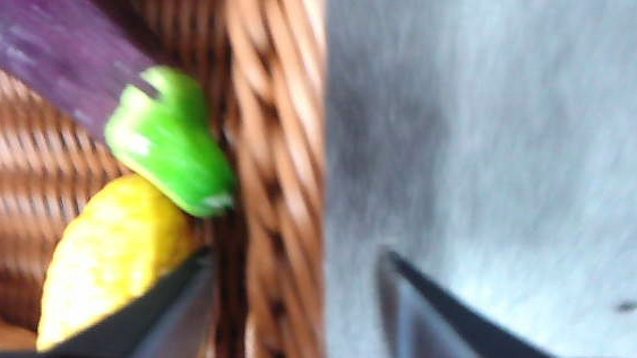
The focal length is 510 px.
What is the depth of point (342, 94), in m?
0.147
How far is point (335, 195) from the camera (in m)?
0.153
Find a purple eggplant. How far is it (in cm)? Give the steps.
Position in the image: (25, 16)
Endpoints: (39, 93), (126, 1)
Apparent size = √((126 − 39)² + (93 − 1)²) = 127 px
True size ≈ 3.1 cm
Distance from the camera = focal length × true size / apparent size = 510 × 3.1 / 127 = 12.4 cm
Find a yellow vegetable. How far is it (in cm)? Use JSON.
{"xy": [115, 242], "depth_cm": 12.3}
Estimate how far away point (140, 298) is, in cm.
9.7
